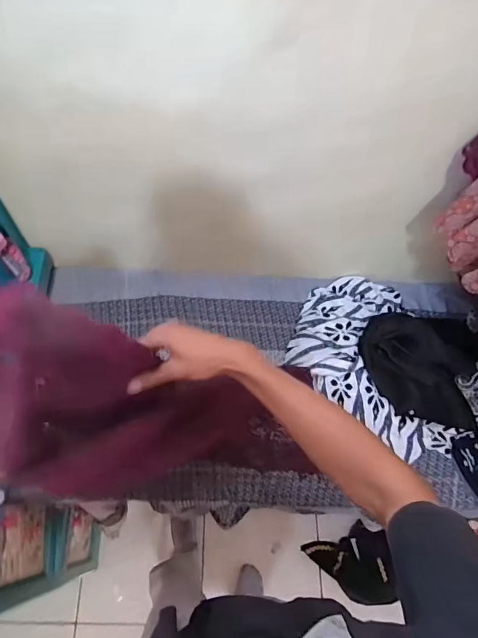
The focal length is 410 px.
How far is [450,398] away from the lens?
0.840 metres

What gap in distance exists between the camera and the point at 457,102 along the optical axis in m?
0.661

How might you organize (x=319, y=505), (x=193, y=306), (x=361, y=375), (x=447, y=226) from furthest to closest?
1. (x=193, y=306)
2. (x=361, y=375)
3. (x=319, y=505)
4. (x=447, y=226)

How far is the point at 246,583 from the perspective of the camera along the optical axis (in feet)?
4.196

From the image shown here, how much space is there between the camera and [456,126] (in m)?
0.671

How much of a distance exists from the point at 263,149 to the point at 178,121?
0.611 ft

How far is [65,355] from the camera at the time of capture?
0.330 m

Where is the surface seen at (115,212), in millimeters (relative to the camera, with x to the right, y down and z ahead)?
(-284, -241, 945)

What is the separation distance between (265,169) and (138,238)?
330 mm

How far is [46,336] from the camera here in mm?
297

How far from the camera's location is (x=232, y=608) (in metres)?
0.553

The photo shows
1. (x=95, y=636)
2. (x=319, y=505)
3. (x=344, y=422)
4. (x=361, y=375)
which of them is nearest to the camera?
(x=344, y=422)

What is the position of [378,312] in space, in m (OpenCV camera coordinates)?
(0.305, -0.011, 0.928)

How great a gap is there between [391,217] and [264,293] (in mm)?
308

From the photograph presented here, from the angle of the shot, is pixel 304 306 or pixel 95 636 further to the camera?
pixel 95 636

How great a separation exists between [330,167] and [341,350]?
1.197 ft

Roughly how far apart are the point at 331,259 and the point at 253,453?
0.441 metres

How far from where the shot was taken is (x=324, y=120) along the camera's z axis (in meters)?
0.824

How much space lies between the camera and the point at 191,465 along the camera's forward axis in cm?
77.5

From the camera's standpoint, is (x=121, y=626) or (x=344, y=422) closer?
(x=344, y=422)

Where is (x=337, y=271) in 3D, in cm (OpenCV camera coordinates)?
(21.2, -10.0, 91.5)

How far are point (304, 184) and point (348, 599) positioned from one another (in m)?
1.268

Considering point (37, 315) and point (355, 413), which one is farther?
point (355, 413)
